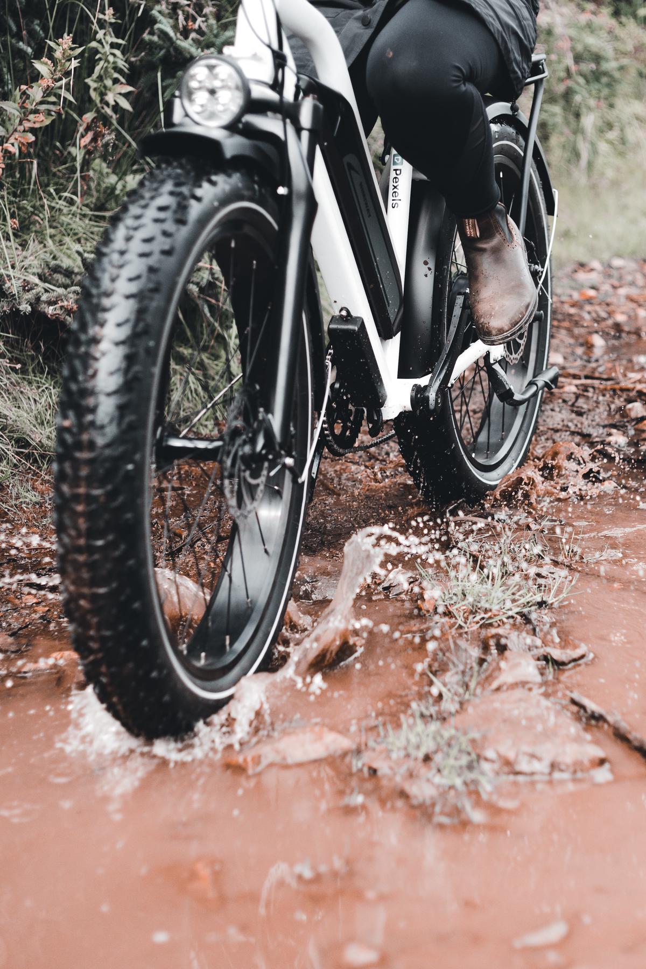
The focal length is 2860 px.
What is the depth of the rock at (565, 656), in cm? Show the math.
Edges: (542, 655), (588, 652)
Real size: about 5.6 cm
Size in pixels = sqrt((588 - 542)^2 + (655 - 652)^2) = 46 px
Depth = focal length * real size / size in pixels = 2860 * 5.6 / 46 = 348.2 cm
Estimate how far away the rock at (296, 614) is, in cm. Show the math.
Edges: (287, 603), (311, 627)
Real size: about 4.3 cm
Size in pixels = sqrt((311 - 287)^2 + (627 - 603)^2) = 34 px
Depth = focal length * real size / size in pixels = 2860 * 4.3 / 34 = 361.7 cm
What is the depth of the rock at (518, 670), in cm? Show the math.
Edges: (491, 682), (541, 682)
Real size: about 6.1 cm
Size in pixels = 541 - 491 = 50 px
Depth = focal length * real size / size in pixels = 2860 * 6.1 / 50 = 348.9 cm
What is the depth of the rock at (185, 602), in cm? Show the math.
Edges: (179, 574), (179, 636)
Real size: about 7.8 cm
Size in pixels = 636 - 574 = 62 px
Depth = focal length * real size / size in pixels = 2860 * 7.8 / 62 = 359.8 cm
